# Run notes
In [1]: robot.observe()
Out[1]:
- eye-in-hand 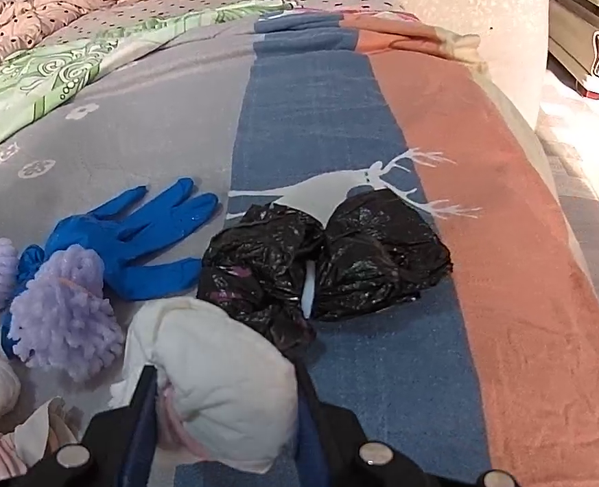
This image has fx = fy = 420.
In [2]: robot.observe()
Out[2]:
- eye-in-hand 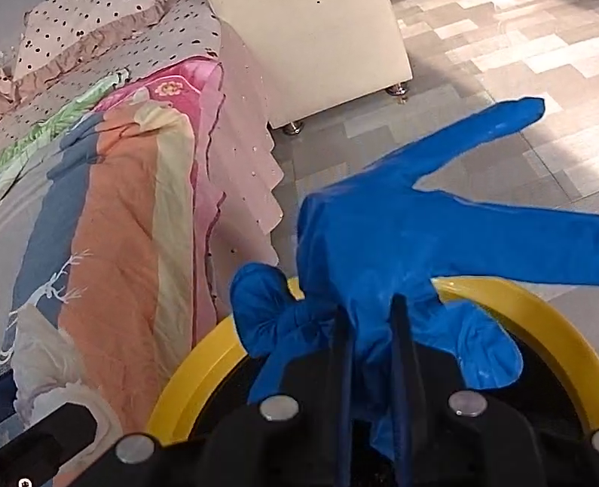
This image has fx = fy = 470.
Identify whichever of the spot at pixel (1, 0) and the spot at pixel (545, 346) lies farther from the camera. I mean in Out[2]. spot at pixel (1, 0)
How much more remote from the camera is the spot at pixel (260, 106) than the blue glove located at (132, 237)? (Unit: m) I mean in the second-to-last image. 0.105
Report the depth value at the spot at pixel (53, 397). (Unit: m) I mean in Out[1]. 0.188
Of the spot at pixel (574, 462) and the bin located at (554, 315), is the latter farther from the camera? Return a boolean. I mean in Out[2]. true
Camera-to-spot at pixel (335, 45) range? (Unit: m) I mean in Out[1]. 0.463
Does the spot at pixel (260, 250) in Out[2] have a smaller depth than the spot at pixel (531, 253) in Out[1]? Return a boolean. false
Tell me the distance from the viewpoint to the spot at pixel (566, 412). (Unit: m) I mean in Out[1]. 0.157
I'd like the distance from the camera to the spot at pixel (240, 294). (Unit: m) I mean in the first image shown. 0.172
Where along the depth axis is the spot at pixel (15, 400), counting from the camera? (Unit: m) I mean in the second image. 0.174
